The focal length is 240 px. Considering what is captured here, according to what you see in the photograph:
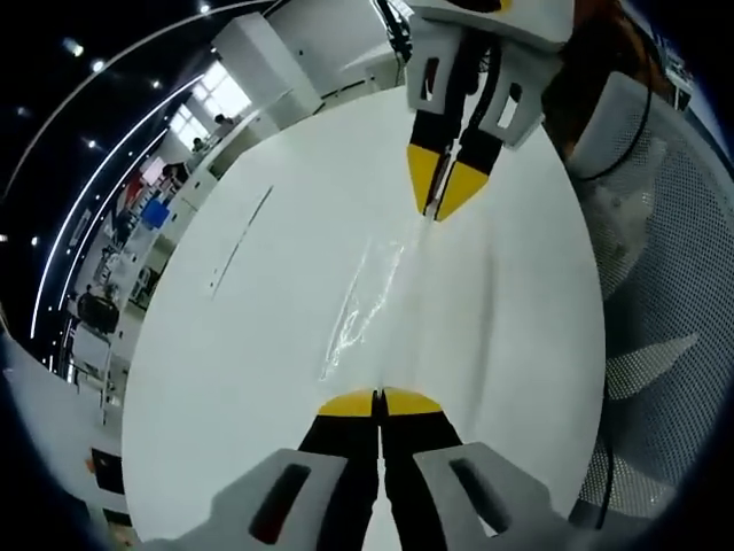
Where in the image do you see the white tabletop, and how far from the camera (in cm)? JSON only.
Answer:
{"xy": [264, 344], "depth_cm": 28.4}

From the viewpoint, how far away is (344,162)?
0.43 meters

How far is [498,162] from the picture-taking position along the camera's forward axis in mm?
275

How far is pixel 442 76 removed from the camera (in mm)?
94

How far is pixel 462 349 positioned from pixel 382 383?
0.250 ft

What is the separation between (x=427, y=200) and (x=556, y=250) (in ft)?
0.49

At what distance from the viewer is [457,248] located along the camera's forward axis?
0.785 ft

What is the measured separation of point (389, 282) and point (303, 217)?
217mm

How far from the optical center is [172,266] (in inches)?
25.73

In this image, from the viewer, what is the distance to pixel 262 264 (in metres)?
0.37

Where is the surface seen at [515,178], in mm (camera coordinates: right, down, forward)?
(179, -125, 251)

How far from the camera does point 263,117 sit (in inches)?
95.69

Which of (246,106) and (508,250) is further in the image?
(246,106)

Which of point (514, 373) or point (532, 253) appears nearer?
point (514, 373)

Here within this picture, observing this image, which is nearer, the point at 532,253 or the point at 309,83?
the point at 532,253

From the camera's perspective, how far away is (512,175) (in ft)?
0.84

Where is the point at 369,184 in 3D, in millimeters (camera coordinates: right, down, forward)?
(-6, -144, 358)

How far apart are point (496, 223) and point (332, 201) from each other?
25.3 cm
